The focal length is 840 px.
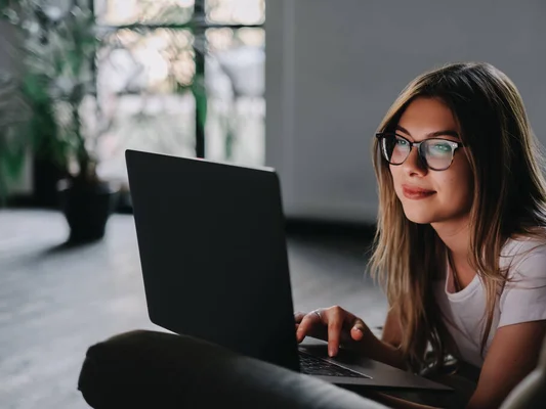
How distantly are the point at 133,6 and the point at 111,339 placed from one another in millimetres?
4606

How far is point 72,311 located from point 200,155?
2149mm

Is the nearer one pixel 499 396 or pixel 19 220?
pixel 499 396

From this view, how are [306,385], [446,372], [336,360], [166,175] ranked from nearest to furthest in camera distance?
[306,385], [166,175], [336,360], [446,372]

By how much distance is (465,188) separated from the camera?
1.44 m

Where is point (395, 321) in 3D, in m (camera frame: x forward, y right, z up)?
(1.75, 0.26, -0.25)

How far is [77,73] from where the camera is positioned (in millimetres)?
4597

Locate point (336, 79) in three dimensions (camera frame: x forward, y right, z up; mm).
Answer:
(4986, 377, 745)

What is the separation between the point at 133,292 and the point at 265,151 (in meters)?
1.73

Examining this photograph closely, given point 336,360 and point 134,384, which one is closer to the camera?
point 134,384

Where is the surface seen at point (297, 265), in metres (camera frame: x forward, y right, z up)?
(4.30, 0.13, -0.31)

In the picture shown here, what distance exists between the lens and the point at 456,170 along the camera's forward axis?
1.41m

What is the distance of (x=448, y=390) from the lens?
1.24 meters

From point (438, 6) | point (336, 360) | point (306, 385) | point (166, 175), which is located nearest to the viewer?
point (306, 385)

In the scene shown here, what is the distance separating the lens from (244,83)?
209 inches

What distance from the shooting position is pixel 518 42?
4522mm

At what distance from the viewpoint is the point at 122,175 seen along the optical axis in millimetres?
5734

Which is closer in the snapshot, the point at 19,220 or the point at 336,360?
the point at 336,360

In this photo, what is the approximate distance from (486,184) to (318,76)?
370cm

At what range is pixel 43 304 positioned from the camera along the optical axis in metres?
3.54

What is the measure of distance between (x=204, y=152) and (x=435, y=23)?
1672 mm

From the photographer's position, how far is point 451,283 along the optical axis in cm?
165

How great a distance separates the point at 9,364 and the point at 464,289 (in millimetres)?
1814
